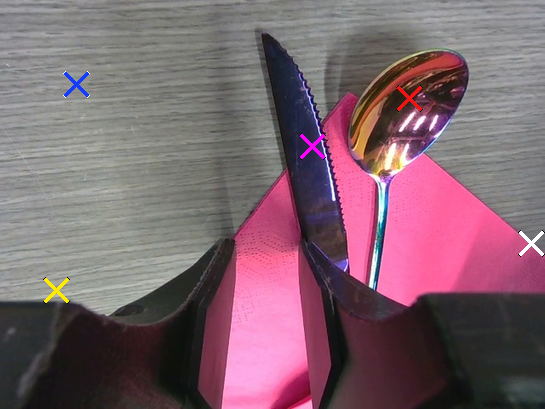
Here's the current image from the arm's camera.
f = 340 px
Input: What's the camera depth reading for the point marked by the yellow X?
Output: approx. 6.0 inches
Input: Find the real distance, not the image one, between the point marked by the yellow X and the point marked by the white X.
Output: approx. 9.5 inches
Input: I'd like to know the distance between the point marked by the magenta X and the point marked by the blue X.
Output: approx. 3.3 inches
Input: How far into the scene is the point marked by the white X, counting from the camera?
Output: approx. 7.0 inches
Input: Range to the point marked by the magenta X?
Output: approx. 5.1 inches
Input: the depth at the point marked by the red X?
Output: approx. 4.2 inches
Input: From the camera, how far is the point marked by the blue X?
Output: approx. 4.3 inches
